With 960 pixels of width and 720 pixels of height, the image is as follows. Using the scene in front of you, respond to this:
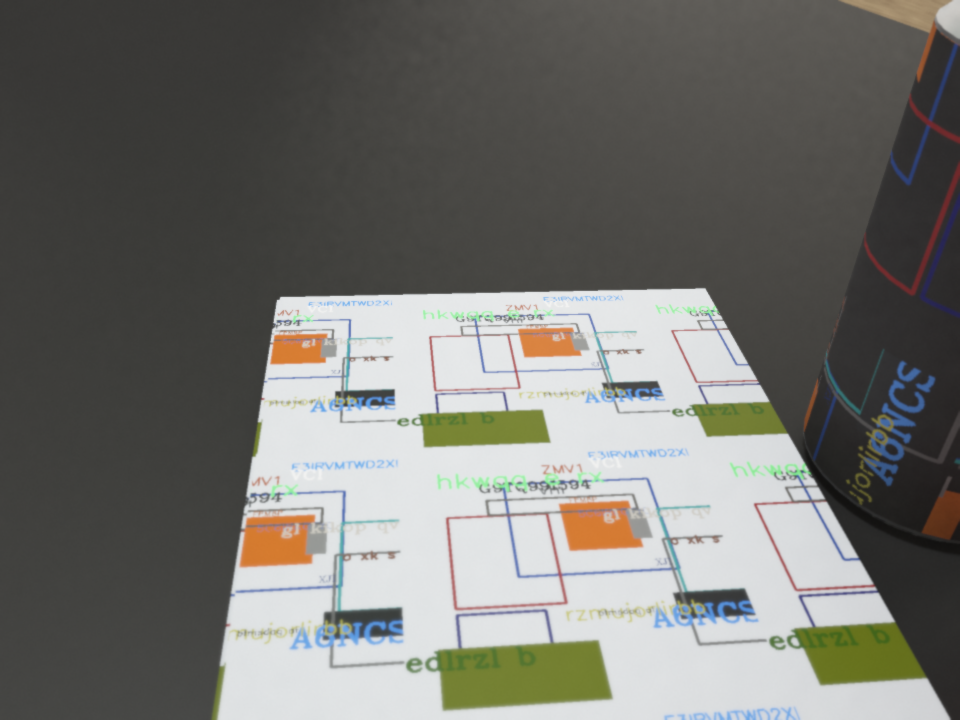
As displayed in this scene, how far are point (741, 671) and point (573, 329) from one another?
0.389ft

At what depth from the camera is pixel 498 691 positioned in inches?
6.62

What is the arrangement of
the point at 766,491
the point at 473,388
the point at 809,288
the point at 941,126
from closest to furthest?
the point at 941,126, the point at 766,491, the point at 473,388, the point at 809,288

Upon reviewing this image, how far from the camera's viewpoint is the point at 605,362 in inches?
10.01

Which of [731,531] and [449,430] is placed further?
[449,430]

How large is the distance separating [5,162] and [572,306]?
0.270 m

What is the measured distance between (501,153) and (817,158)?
15.1 cm

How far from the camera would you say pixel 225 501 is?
0.232 m

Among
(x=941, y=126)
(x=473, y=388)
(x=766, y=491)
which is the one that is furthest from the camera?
(x=473, y=388)

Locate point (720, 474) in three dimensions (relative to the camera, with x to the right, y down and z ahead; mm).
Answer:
(58, 28, 218)

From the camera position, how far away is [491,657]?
174 millimetres

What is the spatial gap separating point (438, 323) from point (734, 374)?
8.6 cm

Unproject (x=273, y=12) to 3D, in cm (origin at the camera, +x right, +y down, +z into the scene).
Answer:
(-13.6, -22.9, 59.2)

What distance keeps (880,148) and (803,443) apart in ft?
0.804

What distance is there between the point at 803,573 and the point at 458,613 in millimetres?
75

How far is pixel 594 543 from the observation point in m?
0.199

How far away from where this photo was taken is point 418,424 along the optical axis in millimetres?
229

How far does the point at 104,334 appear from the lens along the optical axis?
29.0 centimetres

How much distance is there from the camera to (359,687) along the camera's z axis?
0.168 meters

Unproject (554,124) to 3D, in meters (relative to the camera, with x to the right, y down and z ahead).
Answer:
(0.037, -0.118, 0.450)

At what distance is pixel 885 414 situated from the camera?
0.712ft

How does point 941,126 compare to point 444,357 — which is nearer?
point 941,126
